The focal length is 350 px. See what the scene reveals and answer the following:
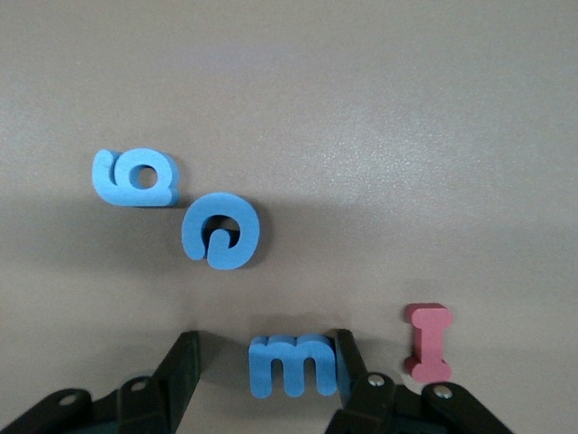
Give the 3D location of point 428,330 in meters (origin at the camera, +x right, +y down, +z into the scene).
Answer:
(0.057, 0.046, 0.144)

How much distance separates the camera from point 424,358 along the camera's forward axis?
0.144 m

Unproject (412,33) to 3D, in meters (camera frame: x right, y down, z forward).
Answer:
(0.050, -0.077, 0.143)

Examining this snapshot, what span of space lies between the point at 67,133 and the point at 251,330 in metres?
0.115

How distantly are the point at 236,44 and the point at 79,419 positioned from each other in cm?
14.2

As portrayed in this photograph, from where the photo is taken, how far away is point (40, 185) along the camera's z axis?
14.8 centimetres

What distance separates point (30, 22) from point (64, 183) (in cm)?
6.7

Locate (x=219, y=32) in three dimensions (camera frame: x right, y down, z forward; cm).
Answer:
(-2.9, -7.7, 14.4)

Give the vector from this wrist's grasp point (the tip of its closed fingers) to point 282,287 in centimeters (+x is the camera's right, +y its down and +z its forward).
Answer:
(0.7, -3.0, -1.3)

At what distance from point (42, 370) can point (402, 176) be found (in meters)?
0.178

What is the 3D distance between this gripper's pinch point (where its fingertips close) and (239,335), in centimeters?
1.9

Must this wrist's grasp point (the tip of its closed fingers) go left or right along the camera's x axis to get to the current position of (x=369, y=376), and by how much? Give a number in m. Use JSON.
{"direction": "right", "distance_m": 0.037}

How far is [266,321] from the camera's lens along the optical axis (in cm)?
15.2

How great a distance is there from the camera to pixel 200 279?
151mm

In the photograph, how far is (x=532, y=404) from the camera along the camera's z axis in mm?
153

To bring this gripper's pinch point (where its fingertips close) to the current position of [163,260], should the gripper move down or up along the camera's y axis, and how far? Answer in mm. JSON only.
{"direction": "up", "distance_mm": 41}

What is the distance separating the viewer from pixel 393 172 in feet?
0.484

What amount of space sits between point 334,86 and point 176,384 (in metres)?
0.130

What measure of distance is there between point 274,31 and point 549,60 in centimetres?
11.5

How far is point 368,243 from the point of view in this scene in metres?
0.149

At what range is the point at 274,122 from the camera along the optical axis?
146 mm

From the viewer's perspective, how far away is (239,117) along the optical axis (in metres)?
0.146
